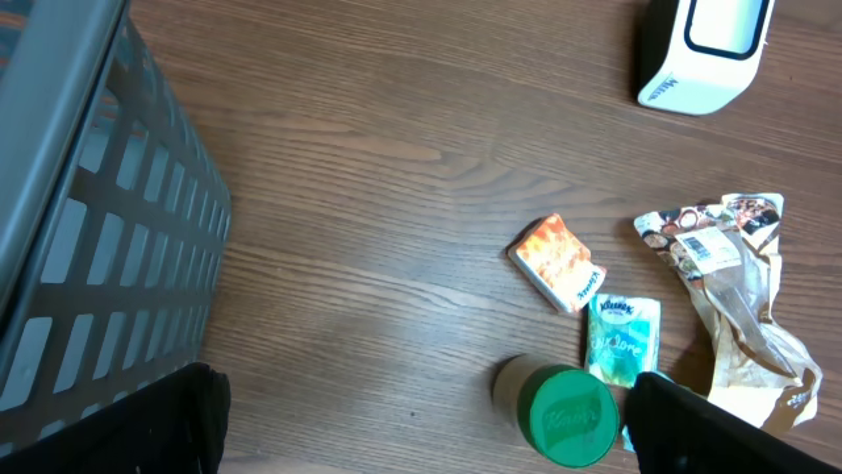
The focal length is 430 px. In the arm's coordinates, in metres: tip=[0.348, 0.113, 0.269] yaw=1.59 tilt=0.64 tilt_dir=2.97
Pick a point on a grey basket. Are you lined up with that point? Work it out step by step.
Grey basket: at (115, 217)
Spot straight below the gripper: (374, 332)
Gap right in the picture ~ -0.104 m
Gap up in the picture ~ 0.050 m
Picture right, in the arm's axes = (cos(yaw), sin(yaw)) = (cos(1.59), sin(1.59)) = (-0.019, 1.000)
Picture up, in the arm's axes = (-sin(yaw), cos(yaw)) = (-1.000, -0.019)
Move = gap right * picture right + gap up * picture up = -0.104 * (-0.019, 1.000) + 0.050 * (-1.000, -0.019) = (-0.048, -0.105) m
Goal = tip + move = (0.348, 0.113) + (-0.048, -0.105) = (0.300, 0.008) m
Distance to move = sqrt((-0.048)**2 + (-0.105)**2) = 0.115 m
Lined up (within 0.02 m)? 0.115 >= 0.02, so no
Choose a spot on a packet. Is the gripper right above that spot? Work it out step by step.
Packet: at (624, 317)
Spot straight below the gripper: (374, 332)
Gap right in the picture ~ 0.206 m
Gap up in the picture ~ 0.013 m
Picture right, in the arm's axes = (cos(yaw), sin(yaw)) = (cos(1.59), sin(1.59)) = (-0.019, 1.000)
Picture up, in the arm's axes = (-sin(yaw), cos(yaw)) = (-1.000, -0.019)
Move = gap right * picture right + gap up * picture up = 0.206 * (-0.019, 1.000) + 0.013 * (-1.000, -0.019) = (-0.017, 0.206) m
Goal = tip + move = (0.348, 0.113) + (-0.017, 0.206) = (0.331, 0.319) m
Distance to move = sqrt((-0.017)**2 + 0.206**2) = 0.207 m
Lined up (within 0.02 m)? 0.207 >= 0.02, so no
